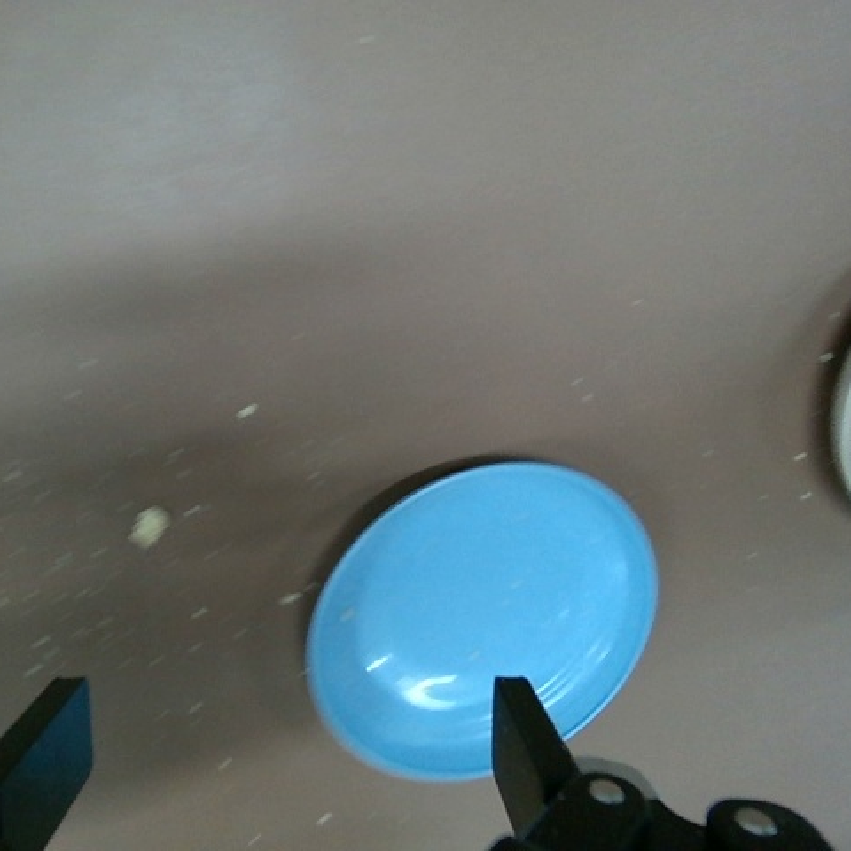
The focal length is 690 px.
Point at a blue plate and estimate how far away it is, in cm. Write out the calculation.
Position in the image: (511, 568)
Edges: (313, 695), (648, 542)
Size in pixels = sqrt((648 - 313)**2 + (695 - 542)**2) = 368 px
True size ~ 20.1 cm
Depth = focal length * true size / size in pixels = 690 * 20.1 / 368 = 37.7 cm
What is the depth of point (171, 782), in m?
0.392
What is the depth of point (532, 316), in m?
0.346
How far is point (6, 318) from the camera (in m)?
0.298
